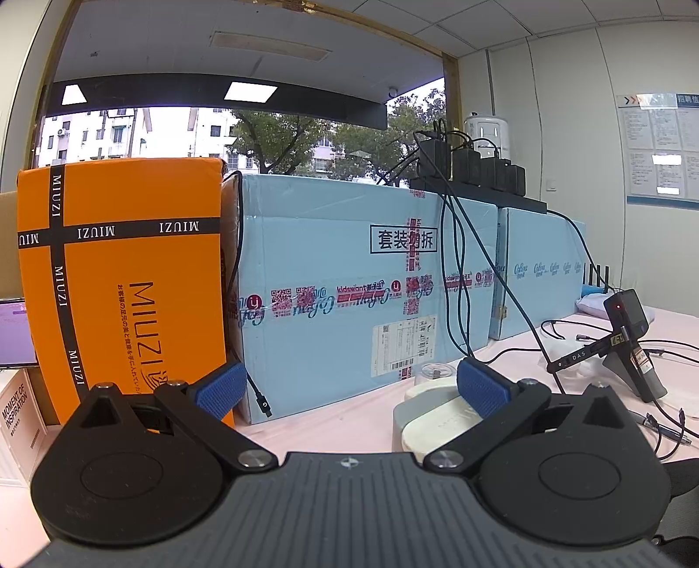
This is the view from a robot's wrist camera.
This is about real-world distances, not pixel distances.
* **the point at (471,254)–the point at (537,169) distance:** 87.4 inches.
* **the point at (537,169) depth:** 85.0 inches.
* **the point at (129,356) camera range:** 10.0 inches.
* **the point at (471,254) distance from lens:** 21.5 inches.
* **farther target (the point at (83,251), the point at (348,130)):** The point at (348,130).
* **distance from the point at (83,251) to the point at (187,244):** 4.0 inches.
